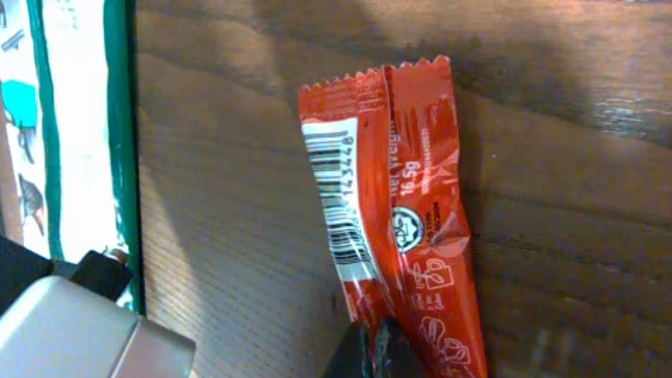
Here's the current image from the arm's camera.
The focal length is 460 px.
Q: Let me know the depth of the spot at pixel <657, 18>. [metres]
A: around 0.057 m
Q: What is the depth value of the spot at pixel <186, 354>? [metres]
A: around 0.066 m
Q: Could you estimate how far the spot at pixel <353, 90> is from the camera? [metres]
A: around 0.085 m
Q: Say the depth of the spot at pixel <231, 7>. [metres]
A: around 0.122 m
Q: How much distance separates the camera from the spot at pixel <502, 0>? [metres]
A: around 0.071 m
